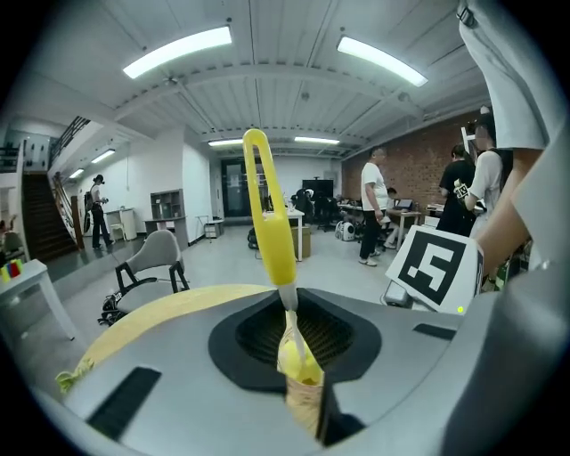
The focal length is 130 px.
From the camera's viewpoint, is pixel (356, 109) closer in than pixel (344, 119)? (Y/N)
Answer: Y
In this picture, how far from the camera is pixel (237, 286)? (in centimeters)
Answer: 37 cm
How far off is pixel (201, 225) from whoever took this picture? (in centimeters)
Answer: 329 cm
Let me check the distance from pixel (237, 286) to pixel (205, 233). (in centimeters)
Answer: 364 cm
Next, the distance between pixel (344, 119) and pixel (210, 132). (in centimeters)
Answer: 338 cm
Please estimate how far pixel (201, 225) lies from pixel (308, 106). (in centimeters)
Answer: 382 cm
